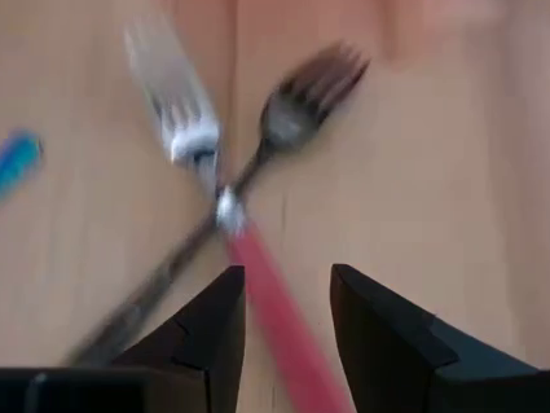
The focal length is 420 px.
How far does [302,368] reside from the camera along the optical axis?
0.157 metres

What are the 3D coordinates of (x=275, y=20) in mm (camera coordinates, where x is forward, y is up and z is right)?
(211, 94, 0)

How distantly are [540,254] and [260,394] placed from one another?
0.417 ft

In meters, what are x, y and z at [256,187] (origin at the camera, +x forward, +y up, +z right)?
(0.183, 0.008, -0.008)

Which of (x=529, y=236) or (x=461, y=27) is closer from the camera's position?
(x=529, y=236)

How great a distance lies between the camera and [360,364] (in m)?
0.085

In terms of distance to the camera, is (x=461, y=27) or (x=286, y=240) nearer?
(x=286, y=240)

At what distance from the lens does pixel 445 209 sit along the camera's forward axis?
7.17 inches

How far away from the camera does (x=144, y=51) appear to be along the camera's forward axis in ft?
0.669

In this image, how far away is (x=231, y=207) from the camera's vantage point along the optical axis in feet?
0.573

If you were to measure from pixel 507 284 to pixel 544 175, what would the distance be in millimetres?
53

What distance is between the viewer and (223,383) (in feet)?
0.230

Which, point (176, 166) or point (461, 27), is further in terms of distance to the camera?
point (461, 27)

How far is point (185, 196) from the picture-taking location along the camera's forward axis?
181mm

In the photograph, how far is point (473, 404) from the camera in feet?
0.167

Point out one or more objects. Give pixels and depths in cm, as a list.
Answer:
- all-dark fork (282, 122): 17.9 cm
- red-handled fork (269, 297): 16.5 cm

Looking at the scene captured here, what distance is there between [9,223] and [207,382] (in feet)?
0.518
